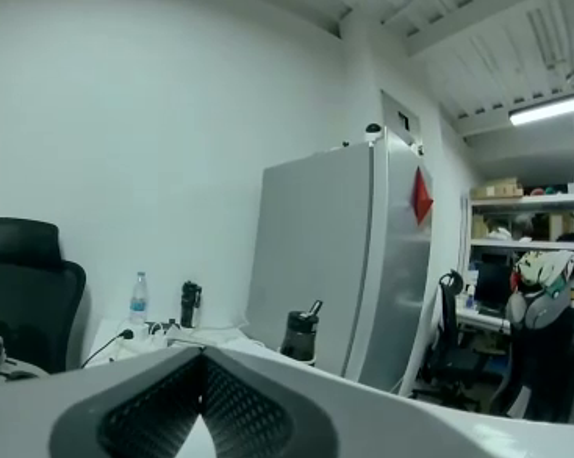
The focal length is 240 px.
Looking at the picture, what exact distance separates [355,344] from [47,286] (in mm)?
1049

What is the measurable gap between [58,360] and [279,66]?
1781 millimetres

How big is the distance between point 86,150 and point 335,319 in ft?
3.652

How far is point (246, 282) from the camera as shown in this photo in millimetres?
1100

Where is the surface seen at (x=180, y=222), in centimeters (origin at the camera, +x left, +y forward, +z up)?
(44.4, 92.6, 2.8)

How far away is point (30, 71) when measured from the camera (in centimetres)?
51.2

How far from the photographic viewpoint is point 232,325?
3.460ft

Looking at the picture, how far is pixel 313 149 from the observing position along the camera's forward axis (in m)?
1.340

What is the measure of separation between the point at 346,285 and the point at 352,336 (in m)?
0.146

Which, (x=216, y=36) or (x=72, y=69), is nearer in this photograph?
(x=72, y=69)

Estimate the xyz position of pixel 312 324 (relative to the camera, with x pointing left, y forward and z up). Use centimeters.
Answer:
(-6.2, 51.9, -20.8)

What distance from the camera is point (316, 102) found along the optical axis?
4.506 ft

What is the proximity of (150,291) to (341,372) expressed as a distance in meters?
0.773

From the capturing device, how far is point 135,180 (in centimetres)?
81.6

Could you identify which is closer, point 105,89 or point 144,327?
point 144,327

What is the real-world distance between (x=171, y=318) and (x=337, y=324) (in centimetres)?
68.1

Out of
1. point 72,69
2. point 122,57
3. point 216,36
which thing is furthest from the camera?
point 216,36

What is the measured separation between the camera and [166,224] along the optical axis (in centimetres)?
89.2

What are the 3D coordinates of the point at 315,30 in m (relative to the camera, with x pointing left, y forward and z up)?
(-0.291, 1.431, 1.361)

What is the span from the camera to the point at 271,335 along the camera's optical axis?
88.0cm

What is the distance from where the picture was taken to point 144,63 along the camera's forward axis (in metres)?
0.823

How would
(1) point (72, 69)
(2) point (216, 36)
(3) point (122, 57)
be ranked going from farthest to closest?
1. (2) point (216, 36)
2. (3) point (122, 57)
3. (1) point (72, 69)

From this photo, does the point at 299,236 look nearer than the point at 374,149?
No
